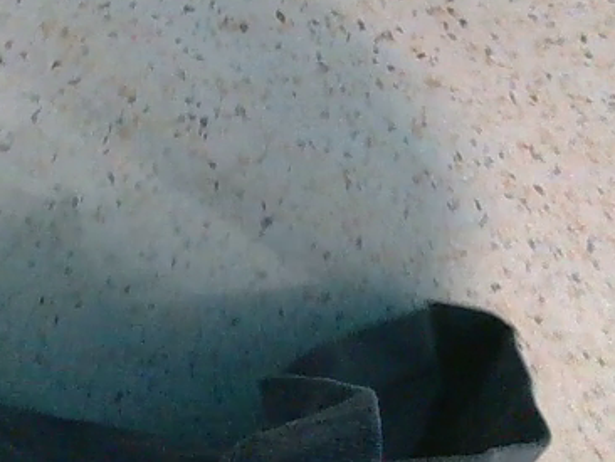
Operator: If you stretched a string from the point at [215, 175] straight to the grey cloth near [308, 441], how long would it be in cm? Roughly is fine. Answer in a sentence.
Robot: The direct distance between the point at [215, 175] and the grey cloth near [308, 441] works out to 13 cm.
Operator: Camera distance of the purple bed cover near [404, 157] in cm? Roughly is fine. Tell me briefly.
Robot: I don't see a purple bed cover.
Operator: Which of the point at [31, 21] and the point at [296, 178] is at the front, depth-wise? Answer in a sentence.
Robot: Between the point at [296, 178] and the point at [31, 21], the nearer to the camera turns out to be the point at [31, 21].
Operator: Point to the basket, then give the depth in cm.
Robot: I don't see the basket anywhere in the frame.
